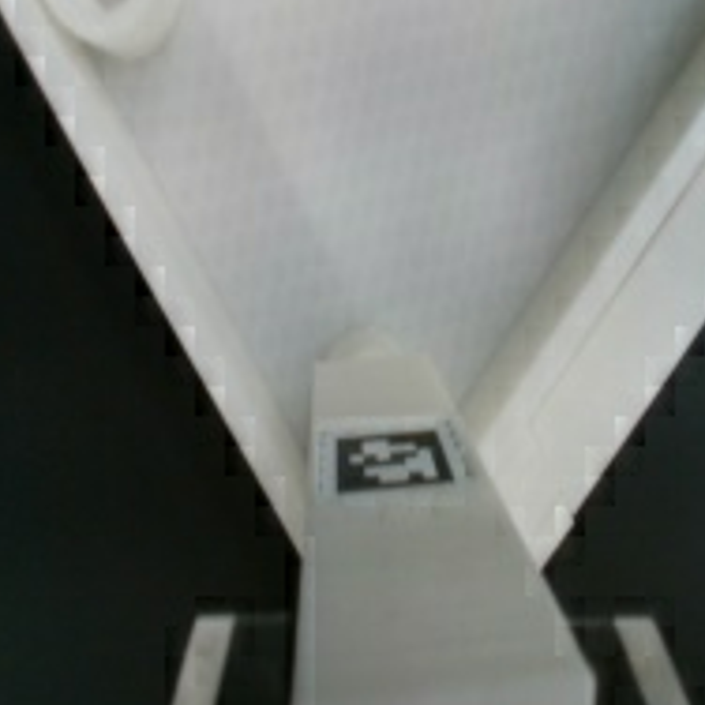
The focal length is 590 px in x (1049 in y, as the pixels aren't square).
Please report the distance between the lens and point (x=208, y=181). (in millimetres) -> The depth is 176 millimetres.
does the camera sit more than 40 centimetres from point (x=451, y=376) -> no
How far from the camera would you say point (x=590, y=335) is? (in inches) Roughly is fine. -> Looks like 6 inches.
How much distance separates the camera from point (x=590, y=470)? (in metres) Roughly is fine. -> Point (x=590, y=470) sits about 0.17 metres away.
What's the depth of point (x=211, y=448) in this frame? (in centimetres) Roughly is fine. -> 19 centimetres or so.
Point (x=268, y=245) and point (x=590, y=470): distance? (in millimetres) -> Just about 101 millimetres.
